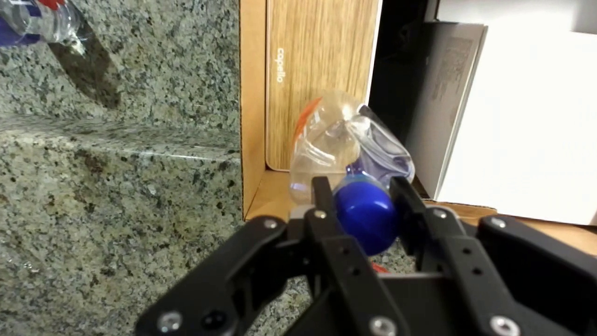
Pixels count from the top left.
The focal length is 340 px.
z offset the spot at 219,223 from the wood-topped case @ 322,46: 141 mm
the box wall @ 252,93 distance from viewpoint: 262 mm
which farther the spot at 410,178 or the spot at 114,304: the spot at 114,304
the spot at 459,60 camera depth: 269 mm
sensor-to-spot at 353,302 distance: 76 mm
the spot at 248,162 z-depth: 263 mm
